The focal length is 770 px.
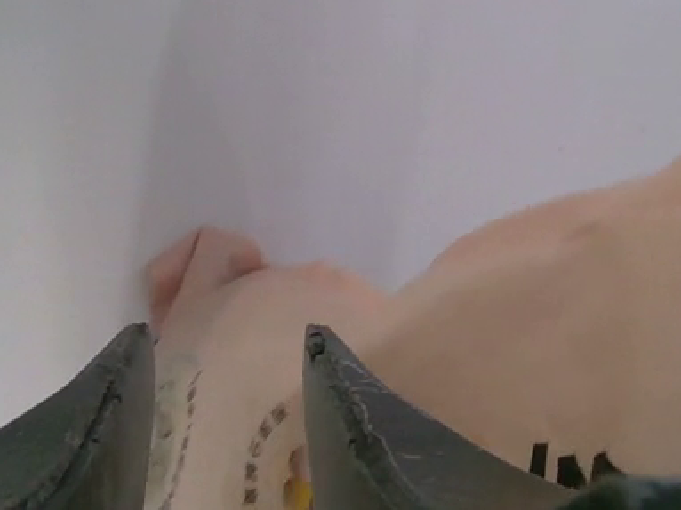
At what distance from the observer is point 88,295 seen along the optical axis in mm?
250

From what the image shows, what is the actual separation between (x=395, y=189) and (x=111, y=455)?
262 millimetres

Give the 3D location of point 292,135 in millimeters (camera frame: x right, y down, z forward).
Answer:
(-20, -47, 303)

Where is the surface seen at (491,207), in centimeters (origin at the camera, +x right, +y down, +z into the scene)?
(7.1, -2.3, 38.2)

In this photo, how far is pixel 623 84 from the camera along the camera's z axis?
0.45m

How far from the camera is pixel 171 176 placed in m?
0.27

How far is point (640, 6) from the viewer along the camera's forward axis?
45.8cm

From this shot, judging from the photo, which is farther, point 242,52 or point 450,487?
point 242,52

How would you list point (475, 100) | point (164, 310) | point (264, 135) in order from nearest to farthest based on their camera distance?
point (164, 310) < point (264, 135) < point (475, 100)

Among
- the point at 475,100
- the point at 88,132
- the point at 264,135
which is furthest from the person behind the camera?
the point at 475,100

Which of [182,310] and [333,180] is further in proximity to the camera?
[333,180]

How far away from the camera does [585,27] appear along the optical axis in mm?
425

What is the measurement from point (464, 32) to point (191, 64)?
0.15 metres

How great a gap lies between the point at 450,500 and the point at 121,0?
23.0cm

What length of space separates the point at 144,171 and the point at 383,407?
18.2 centimetres

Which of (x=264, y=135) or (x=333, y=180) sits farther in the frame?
(x=333, y=180)

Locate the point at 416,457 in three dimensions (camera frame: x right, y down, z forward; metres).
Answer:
(0.008, 0.022, 0.085)

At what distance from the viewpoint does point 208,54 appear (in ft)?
0.91

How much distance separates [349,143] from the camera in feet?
1.05

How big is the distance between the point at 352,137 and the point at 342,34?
1.67 inches

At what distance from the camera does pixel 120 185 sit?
25.6cm

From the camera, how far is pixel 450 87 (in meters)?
0.36
